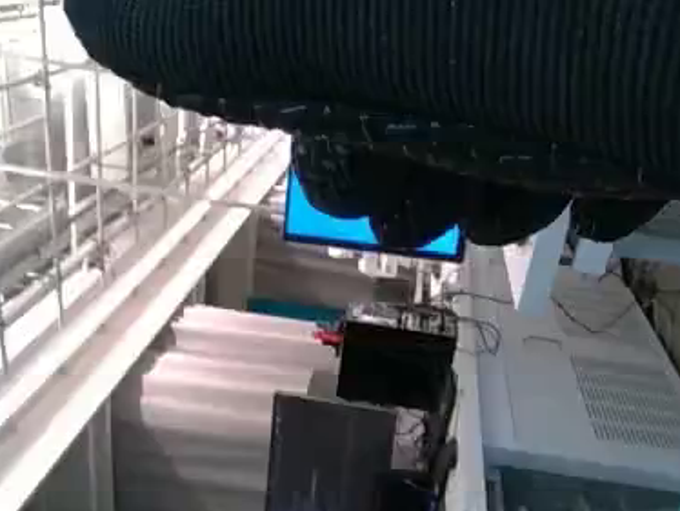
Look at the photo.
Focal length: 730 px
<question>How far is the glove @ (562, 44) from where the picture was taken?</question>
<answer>approximately 2.5 in</answer>
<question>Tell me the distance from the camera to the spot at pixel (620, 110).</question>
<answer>approximately 2.5 in</answer>
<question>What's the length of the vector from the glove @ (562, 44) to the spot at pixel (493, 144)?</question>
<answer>approximately 0.5 in</answer>
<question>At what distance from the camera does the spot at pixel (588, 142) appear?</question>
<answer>approximately 2.6 in</answer>
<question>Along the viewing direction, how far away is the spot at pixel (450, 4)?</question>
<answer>approximately 2.7 in</answer>
